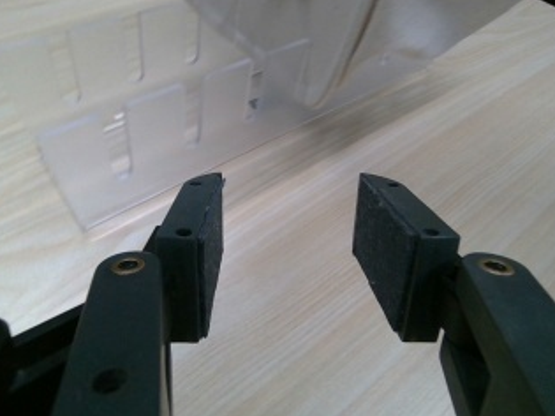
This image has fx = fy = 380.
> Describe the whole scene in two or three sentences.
Two black gripper jaws reach in from the bottom of the view over a pale surface with a wood-grain look. Behind them is a clear plastic item with a row of slots, and another see-through curved piece sits near the top.
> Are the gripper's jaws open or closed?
Open
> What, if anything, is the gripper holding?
The gripper isn't holding anything.
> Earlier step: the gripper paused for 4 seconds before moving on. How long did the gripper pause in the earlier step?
4 seconds
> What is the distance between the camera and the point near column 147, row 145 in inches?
approx. 7.1 inches
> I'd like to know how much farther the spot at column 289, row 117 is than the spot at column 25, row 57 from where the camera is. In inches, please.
approx. 2.6 inches
